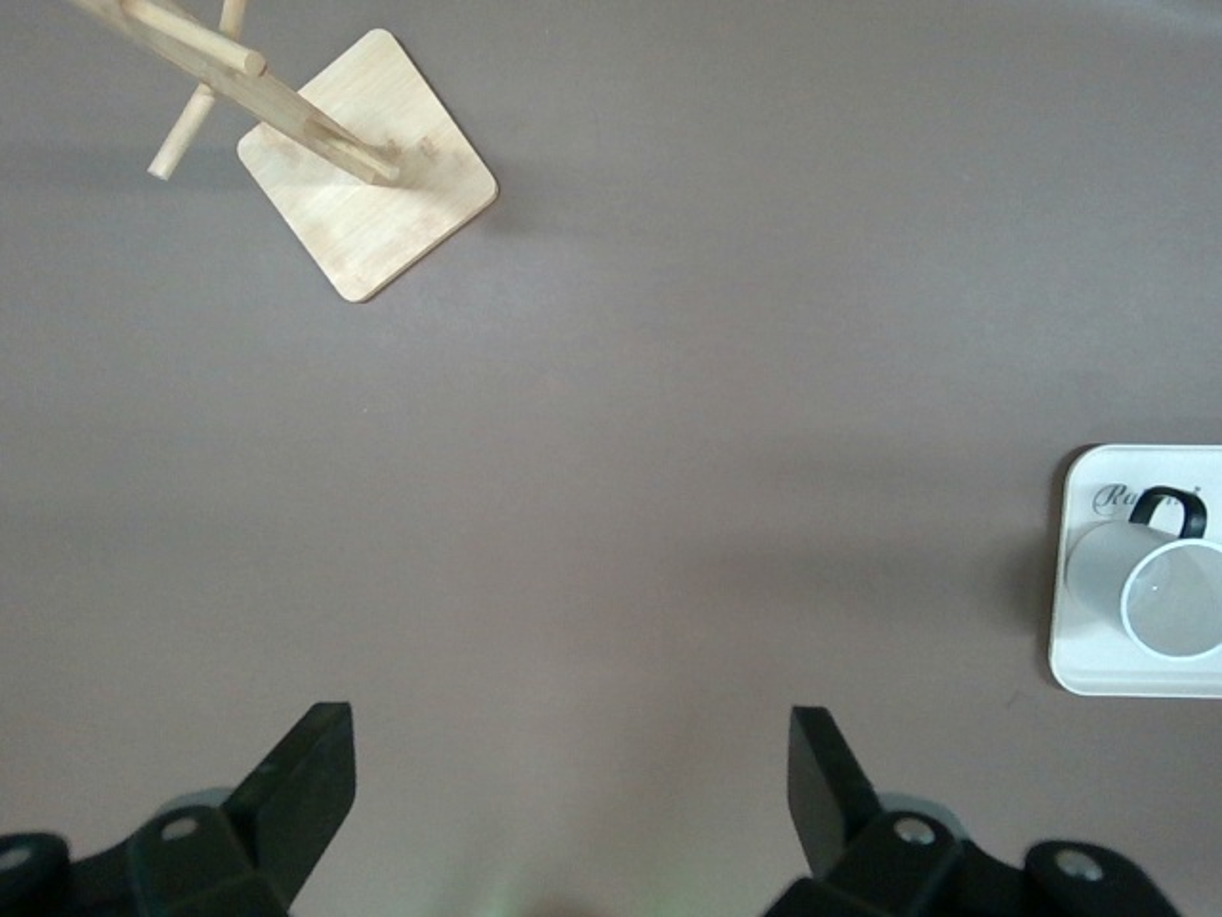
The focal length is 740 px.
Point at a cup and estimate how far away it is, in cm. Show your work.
Pixel: (1171, 591)
Endpoints: (1143, 493), (1143, 648)
Size in the image = 648 - 493 = 155 px
Real size ≈ 12.7 cm
Depth = focal length · real size / size in the image = 740 · 12.7 / 155 = 60.6 cm
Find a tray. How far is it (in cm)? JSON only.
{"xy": [1085, 661], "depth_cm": 64.1}
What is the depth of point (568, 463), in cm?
64.0
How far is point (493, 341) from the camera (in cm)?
62.8
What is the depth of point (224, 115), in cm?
61.1
